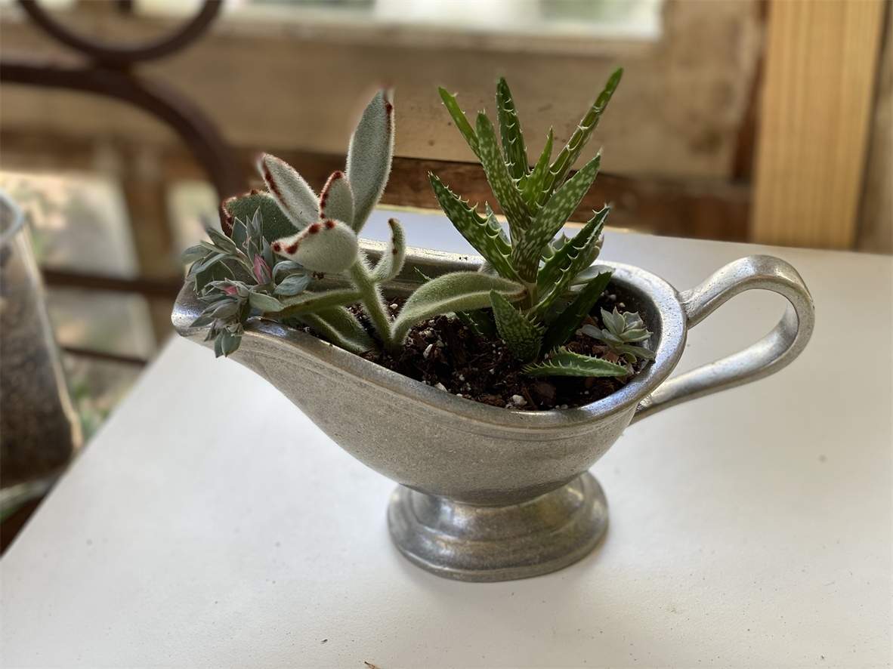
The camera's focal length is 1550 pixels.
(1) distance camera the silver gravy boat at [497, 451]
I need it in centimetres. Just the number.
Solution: 47.8
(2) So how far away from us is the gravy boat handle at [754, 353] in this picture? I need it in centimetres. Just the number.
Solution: 51.9
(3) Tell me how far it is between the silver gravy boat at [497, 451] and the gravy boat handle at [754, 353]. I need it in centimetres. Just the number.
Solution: 10.1
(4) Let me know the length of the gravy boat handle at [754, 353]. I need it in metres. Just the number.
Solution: 0.072
